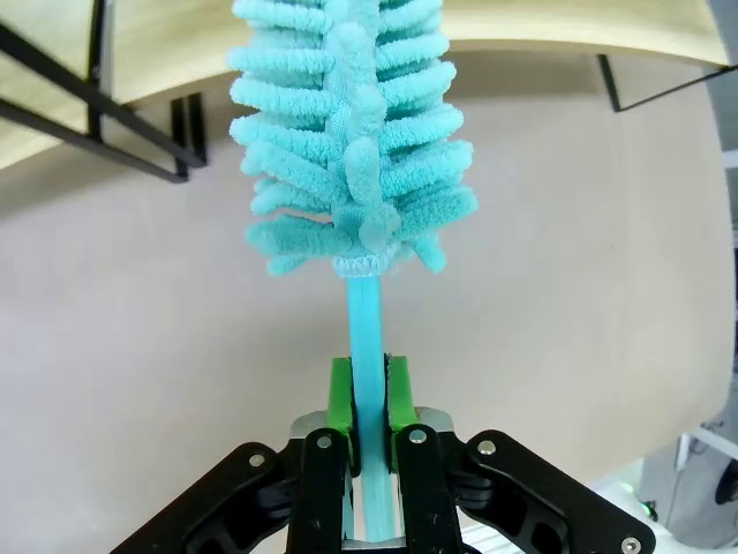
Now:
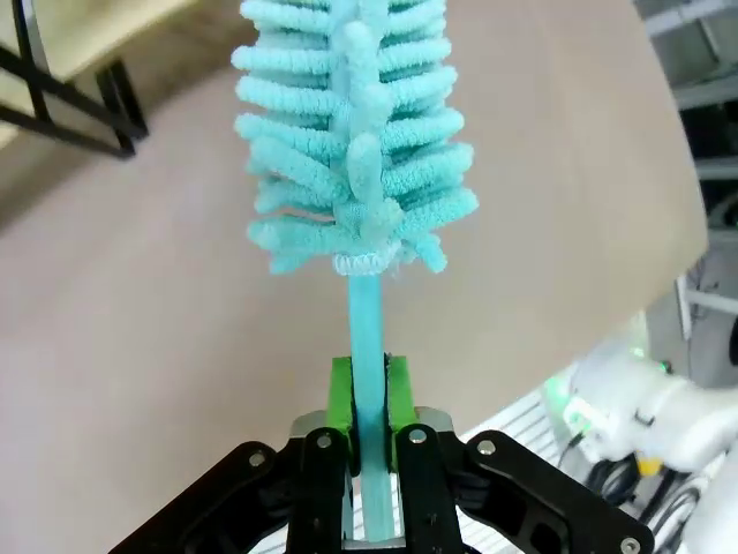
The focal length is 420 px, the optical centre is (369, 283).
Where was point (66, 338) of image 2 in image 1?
[72, 336]
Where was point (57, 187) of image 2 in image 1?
[101, 186]
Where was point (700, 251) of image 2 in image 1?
[716, 409]
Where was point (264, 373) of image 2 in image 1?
[258, 433]
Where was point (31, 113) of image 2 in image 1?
[82, 131]
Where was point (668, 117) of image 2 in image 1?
[723, 271]
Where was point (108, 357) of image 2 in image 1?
[109, 369]
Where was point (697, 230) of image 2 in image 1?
[719, 388]
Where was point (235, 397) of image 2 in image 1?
[223, 447]
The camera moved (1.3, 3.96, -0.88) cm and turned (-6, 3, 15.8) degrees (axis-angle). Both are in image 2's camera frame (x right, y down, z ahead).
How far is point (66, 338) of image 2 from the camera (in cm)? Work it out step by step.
Match in image 1: (72, 336)
Lens distortion: too large to triangulate
Estimated depth ≈ 31.8 cm
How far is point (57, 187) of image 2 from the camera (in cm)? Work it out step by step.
Match in image 1: (101, 186)
Lens distortion: too large to triangulate
Estimated depth ≈ 29.5 cm
